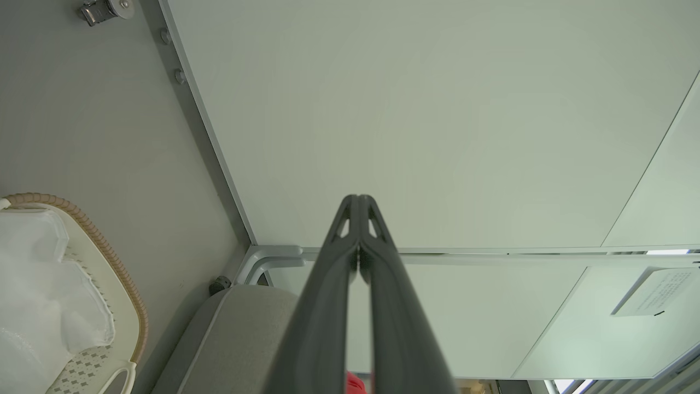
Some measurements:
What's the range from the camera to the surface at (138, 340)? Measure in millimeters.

394 mm

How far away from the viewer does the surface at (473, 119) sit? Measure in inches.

24.1 in

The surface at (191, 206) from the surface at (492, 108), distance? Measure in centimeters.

79.6 cm

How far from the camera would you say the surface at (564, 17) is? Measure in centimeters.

48.2 cm

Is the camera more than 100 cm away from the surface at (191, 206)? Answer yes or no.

No

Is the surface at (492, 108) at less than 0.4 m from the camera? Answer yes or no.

No

